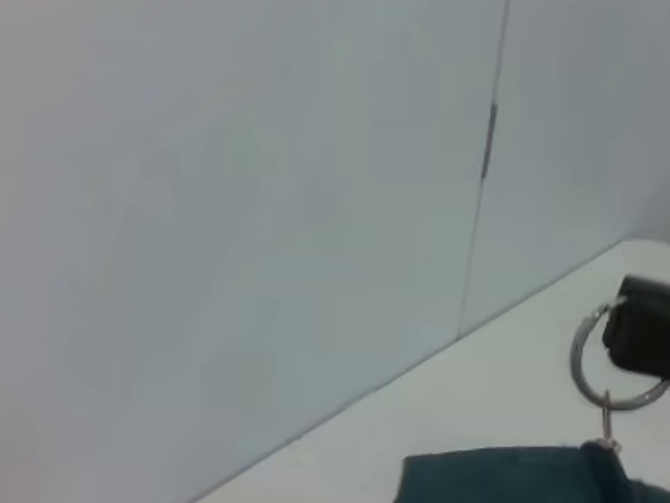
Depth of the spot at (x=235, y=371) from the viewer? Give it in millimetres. 485 millimetres.
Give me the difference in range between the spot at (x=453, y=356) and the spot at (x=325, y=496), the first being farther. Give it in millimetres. 119 millimetres.
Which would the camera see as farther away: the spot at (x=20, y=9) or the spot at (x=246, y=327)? The spot at (x=246, y=327).
